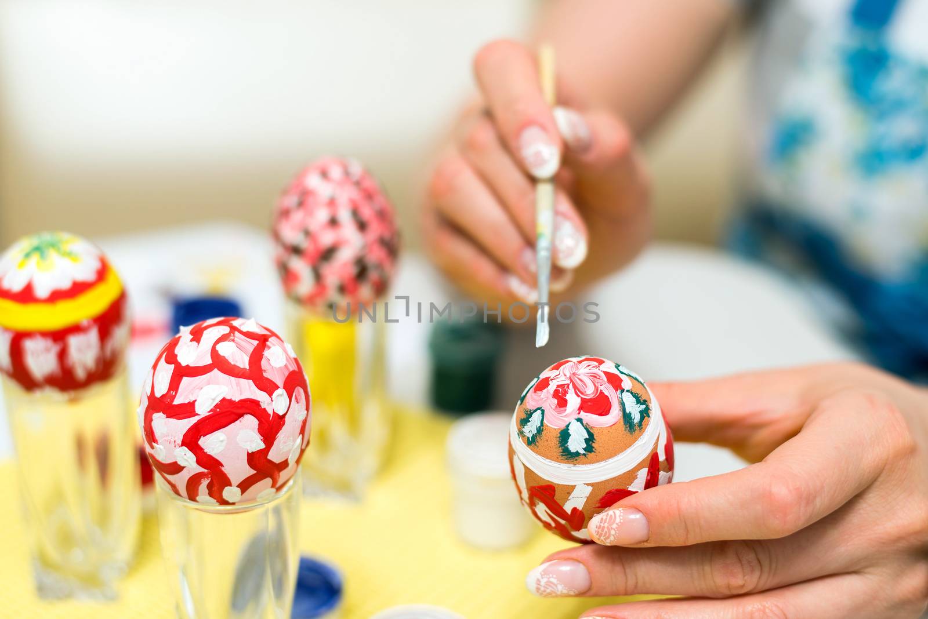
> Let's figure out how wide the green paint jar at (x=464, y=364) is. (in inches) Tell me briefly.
The green paint jar at (x=464, y=364): about 1.0 in.
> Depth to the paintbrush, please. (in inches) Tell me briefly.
The camera is 16.4 in from the paintbrush.
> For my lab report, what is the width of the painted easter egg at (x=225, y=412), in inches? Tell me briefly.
That'd be about 1.7 in.
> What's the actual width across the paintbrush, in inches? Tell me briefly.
My estimate is 0.2 in.
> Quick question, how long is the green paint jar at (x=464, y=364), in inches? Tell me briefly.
Looks like 1.4 in.
